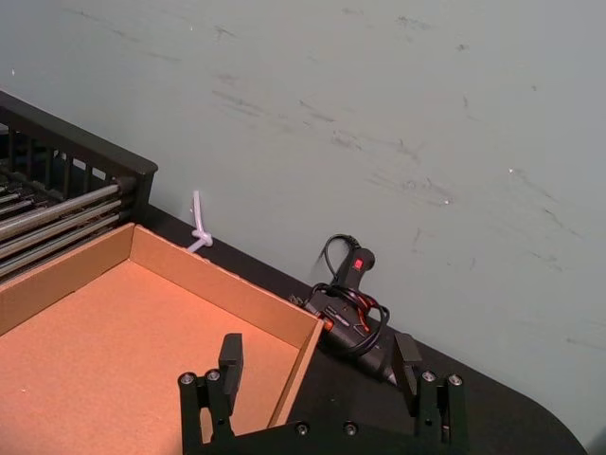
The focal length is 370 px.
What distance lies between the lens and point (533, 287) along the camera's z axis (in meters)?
0.372

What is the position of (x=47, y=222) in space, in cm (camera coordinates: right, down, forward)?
(-19.4, -0.8, 27.9)

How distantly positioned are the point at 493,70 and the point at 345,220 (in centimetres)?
19.4

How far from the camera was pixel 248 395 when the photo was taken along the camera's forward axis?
279mm

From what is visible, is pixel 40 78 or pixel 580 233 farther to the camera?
pixel 40 78

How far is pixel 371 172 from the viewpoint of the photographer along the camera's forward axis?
0.379 metres

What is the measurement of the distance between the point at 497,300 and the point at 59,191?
0.469 meters

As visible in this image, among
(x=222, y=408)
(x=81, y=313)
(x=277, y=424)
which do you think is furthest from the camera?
(x=81, y=313)

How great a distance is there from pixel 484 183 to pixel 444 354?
190 mm

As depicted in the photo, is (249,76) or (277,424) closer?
(277,424)

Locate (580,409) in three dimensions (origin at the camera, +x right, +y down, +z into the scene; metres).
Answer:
(0.302, 0.194, 0.405)

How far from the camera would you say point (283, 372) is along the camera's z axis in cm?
31.0

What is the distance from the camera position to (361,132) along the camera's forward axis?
36.8cm

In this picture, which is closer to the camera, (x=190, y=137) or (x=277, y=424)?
(x=277, y=424)

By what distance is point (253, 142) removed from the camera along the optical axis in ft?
1.331

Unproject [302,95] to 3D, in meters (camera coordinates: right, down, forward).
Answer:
(-0.003, -0.138, 0.373)

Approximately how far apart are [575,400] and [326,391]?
29.6 centimetres

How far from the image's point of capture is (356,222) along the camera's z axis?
15.76 inches

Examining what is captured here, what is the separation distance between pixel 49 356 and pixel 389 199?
314 mm

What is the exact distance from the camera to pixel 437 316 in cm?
41.1

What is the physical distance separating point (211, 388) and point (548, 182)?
1.108 feet

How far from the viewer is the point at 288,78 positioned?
0.372 metres

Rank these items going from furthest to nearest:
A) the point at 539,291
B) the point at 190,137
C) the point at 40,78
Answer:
the point at 40,78, the point at 190,137, the point at 539,291
